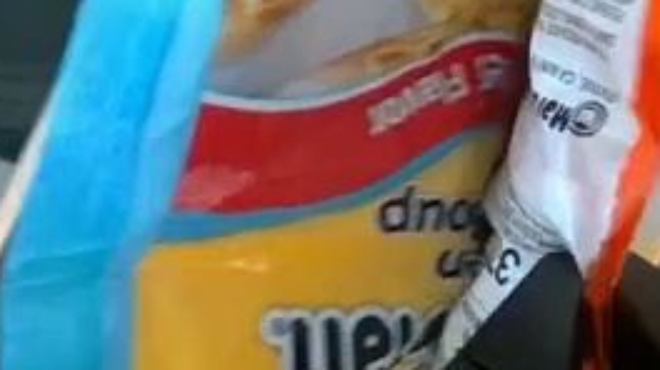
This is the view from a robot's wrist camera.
### Which one is farther, camera-wise: the surface at (291, 353) or the surface at (481, 243)?
the surface at (481, 243)

### Depth of the surface at (88, 221) from the viewer?
~0.107 m

### Report the depth value at the surface at (63, 311).
~0.107 m

### Is the surface at (43, 303) or is the surface at (503, 41) the farther one from the camera?
the surface at (503, 41)

